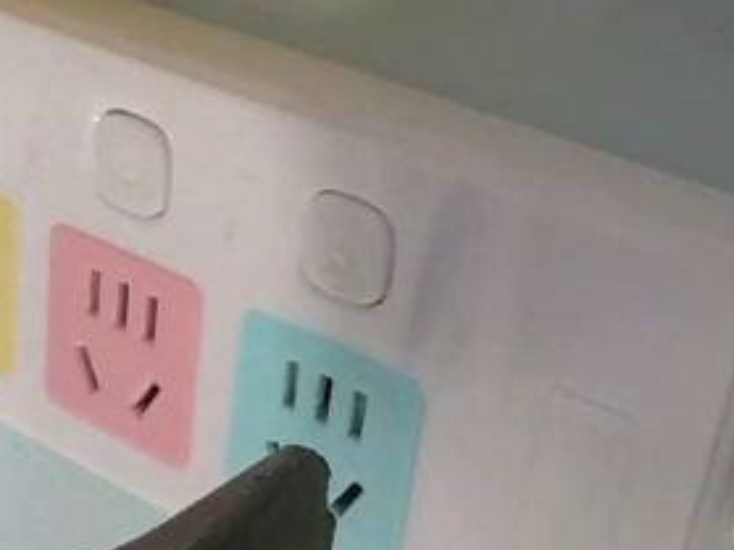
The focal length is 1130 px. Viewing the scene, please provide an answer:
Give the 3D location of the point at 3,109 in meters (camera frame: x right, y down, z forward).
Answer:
(-0.055, -0.026, 0.192)

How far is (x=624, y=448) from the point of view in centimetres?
13.5

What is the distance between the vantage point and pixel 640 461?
13.4 centimetres

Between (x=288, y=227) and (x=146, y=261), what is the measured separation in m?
0.029

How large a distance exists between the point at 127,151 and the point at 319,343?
0.043 meters

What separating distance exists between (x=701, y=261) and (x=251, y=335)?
70mm

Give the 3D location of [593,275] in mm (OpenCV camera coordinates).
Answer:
(27, 0, 134)

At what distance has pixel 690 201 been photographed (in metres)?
0.136

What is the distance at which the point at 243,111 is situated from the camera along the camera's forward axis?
16.2cm

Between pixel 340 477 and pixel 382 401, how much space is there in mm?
16

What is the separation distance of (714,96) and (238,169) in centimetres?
6.8

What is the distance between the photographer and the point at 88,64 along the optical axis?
7.03 inches

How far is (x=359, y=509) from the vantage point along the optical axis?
16.3 centimetres

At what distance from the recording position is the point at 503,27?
174 mm

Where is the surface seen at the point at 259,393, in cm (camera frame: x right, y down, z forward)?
(-1.5, 1.7, 17.1)

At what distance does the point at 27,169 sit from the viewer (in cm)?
19.2

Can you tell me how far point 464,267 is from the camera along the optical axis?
0.144 metres
